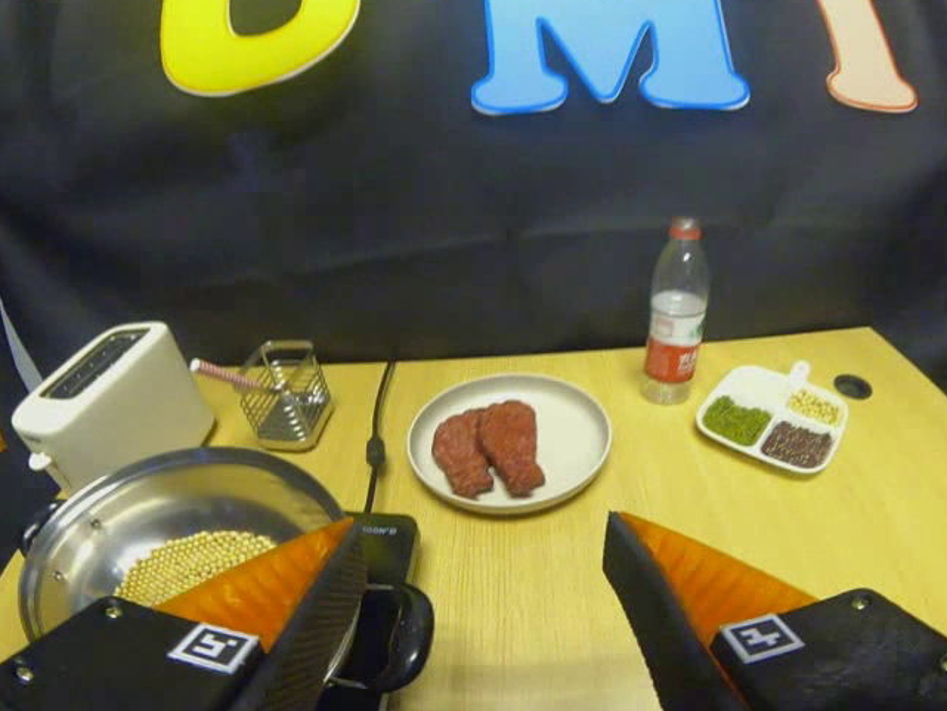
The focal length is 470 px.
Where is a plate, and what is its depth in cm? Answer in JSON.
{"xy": [572, 423], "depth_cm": 49.0}
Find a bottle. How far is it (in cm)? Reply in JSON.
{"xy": [678, 290], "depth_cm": 45.4}
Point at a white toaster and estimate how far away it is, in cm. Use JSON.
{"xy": [113, 413], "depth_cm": 34.1}
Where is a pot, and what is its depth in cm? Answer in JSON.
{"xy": [198, 490], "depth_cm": 31.8}
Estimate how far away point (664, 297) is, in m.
0.466
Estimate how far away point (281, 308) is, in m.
0.623
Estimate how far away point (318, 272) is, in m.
0.599
